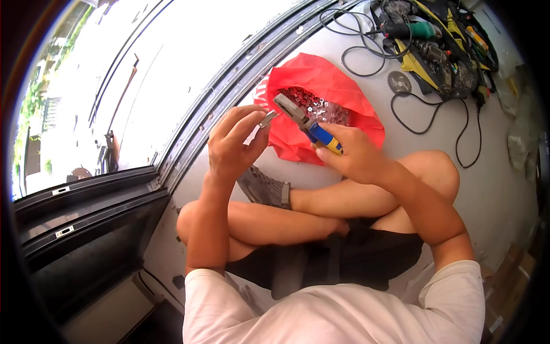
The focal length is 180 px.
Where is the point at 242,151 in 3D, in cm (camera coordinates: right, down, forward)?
(-5.7, -3.7, 25.2)

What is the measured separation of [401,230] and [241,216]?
0.39m

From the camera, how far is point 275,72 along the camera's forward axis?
41.0 cm

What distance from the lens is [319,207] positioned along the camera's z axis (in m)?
0.44

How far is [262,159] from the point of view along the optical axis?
57.8cm

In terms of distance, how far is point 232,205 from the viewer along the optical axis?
43.4cm

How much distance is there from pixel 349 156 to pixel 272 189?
29.1cm

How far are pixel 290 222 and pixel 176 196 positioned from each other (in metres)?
0.53

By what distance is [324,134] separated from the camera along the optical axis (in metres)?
0.26

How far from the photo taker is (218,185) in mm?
282

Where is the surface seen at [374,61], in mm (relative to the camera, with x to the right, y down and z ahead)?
(322, -399, 449)

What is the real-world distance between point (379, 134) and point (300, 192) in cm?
27.9

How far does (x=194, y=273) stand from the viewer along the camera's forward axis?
11.08 inches

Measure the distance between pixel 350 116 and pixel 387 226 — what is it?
1.086 ft

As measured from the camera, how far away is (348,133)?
0.794 feet

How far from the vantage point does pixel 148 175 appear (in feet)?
2.04

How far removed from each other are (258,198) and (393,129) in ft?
1.58

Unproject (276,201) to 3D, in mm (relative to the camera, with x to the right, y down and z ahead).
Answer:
(-13, 68, 492)
